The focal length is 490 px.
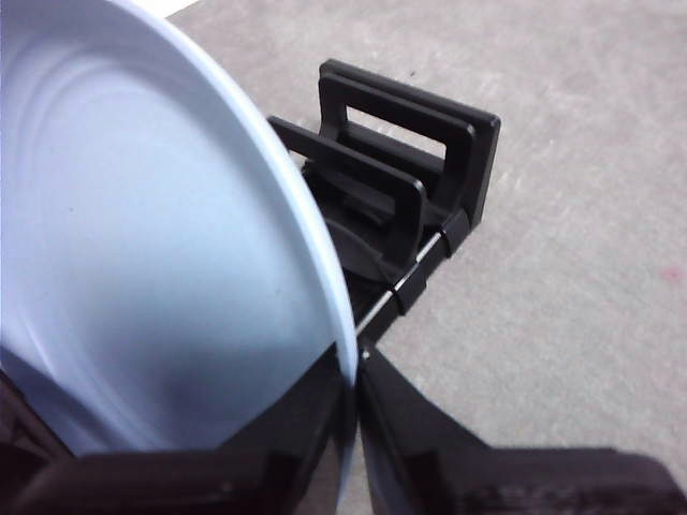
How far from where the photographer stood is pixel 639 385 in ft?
0.793

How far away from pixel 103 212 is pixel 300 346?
7.7cm

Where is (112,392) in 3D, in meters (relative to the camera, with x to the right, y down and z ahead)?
(-0.086, 0.048, 0.177)

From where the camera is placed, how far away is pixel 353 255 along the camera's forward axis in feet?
0.918

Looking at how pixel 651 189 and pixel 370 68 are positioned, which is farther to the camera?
pixel 370 68

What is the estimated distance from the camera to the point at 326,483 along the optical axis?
100mm

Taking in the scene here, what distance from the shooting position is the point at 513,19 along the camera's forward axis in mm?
479

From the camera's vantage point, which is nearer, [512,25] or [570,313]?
[570,313]

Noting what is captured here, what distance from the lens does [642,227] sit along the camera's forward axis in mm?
305

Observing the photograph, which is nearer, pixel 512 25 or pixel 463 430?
pixel 463 430

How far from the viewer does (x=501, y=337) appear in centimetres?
26.5

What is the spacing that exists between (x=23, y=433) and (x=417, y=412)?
0.655 feet

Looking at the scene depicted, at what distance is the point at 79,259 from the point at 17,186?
0.032 metres

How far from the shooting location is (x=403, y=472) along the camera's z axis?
0.075m

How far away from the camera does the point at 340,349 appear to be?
10.9cm

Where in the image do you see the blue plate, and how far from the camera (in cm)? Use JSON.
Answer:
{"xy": [150, 247], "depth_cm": 15.0}

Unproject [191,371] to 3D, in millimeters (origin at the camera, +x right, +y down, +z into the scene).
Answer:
(-51, 37, 157)

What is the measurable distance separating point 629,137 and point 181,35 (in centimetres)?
34.6
